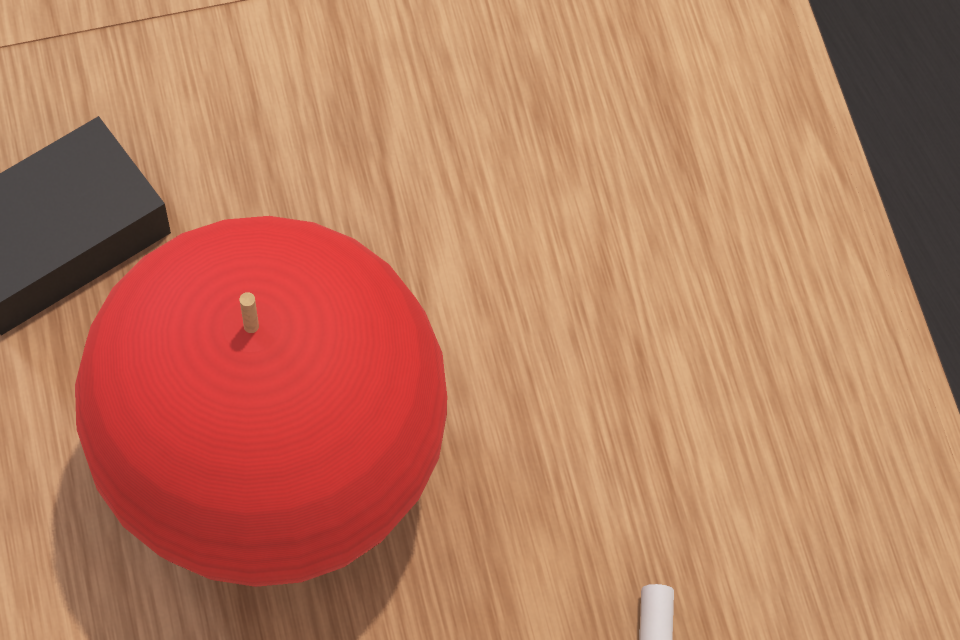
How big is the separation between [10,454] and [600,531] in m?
0.112

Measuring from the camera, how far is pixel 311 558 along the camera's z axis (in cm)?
39.5

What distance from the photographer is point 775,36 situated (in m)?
0.483

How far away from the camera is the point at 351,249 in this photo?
15.86 inches

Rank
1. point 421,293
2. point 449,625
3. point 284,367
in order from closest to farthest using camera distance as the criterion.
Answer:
1. point 284,367
2. point 449,625
3. point 421,293

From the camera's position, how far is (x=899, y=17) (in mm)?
2213

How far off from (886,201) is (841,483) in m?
1.719

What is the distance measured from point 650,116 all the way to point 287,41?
7.6cm

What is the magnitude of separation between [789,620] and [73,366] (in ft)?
0.472

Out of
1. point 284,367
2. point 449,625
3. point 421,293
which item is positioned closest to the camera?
point 284,367

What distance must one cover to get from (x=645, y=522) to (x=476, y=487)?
32 millimetres

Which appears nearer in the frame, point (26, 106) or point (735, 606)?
point (735, 606)

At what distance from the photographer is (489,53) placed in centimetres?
48.0

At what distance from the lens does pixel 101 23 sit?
1.576 feet

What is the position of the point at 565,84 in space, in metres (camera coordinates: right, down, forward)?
(0.018, -0.048, 0.477)

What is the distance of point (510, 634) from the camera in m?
0.426

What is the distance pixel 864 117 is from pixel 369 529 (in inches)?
71.67

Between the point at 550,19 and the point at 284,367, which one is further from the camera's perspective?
the point at 550,19

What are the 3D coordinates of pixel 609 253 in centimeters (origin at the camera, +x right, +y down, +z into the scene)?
(2.6, -1.3, 46.0)

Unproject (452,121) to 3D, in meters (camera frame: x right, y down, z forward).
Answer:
(-0.006, -0.040, 0.473)

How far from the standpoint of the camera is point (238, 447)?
38.1cm

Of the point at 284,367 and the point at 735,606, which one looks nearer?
the point at 284,367

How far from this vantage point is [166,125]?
47.1 cm
